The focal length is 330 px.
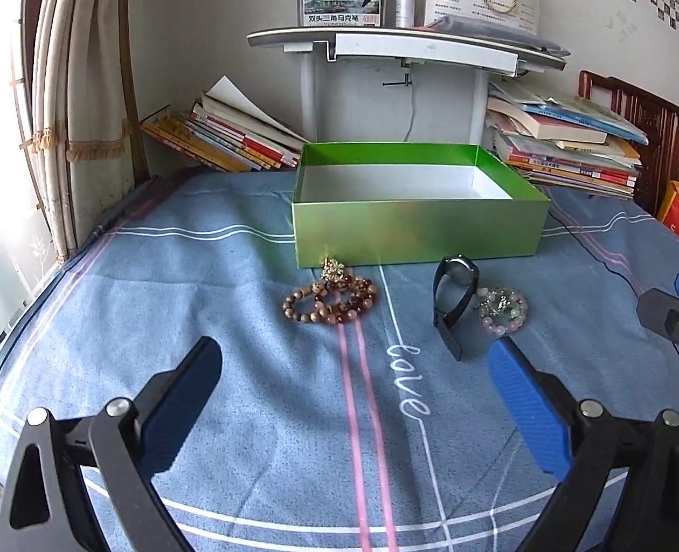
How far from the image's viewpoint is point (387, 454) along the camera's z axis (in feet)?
0.599

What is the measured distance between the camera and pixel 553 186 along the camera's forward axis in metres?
0.486

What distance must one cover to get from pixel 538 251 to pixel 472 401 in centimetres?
23.8

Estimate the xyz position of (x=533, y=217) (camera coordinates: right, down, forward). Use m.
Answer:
(0.210, -0.059, 0.311)

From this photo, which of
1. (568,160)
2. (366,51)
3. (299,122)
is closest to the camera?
(366,51)

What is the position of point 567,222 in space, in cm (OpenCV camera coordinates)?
(34.1, -7.3, 40.8)

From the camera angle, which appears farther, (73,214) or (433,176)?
(433,176)

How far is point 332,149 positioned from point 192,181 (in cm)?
26.0

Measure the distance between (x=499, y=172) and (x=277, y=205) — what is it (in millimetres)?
316

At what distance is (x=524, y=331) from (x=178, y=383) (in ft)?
0.889

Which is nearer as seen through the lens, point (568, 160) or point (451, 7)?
point (451, 7)

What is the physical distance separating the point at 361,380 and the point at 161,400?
172 millimetres

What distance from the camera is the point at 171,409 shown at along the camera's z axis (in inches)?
2.97

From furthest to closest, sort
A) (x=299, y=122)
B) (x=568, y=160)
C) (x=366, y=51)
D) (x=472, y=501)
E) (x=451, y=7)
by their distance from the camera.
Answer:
(x=299, y=122), (x=568, y=160), (x=451, y=7), (x=366, y=51), (x=472, y=501)

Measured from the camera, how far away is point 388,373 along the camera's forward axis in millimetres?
234

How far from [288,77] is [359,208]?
1.521 feet

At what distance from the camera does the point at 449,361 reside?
0.784 feet

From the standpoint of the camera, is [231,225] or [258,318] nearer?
[258,318]

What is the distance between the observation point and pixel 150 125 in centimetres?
47.6

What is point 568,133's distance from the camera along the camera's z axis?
0.413m

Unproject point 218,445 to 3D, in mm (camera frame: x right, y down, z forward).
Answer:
(-79, 111, 185)

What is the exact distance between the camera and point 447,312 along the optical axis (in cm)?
28.2

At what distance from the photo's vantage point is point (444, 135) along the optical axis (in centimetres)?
67.0
